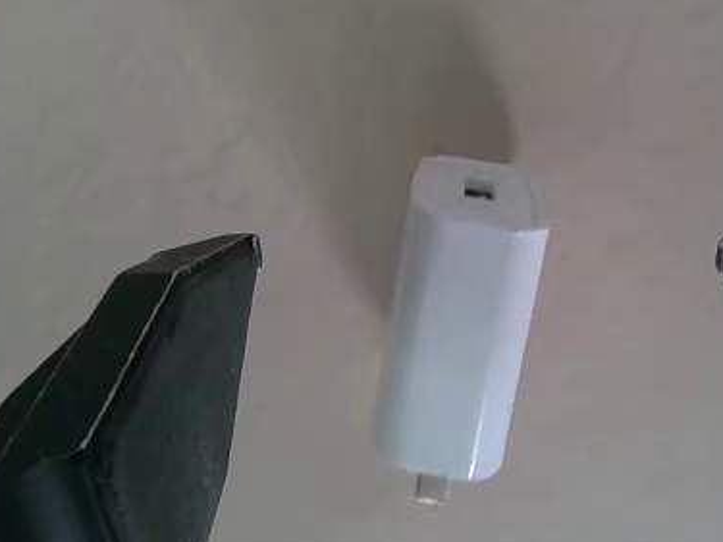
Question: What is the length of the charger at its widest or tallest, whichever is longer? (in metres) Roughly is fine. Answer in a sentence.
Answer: The span of the charger along its longest direction is 0.07 m.

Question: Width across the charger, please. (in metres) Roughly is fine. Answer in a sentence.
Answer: The real width of the charger is roughly 0.02 m.

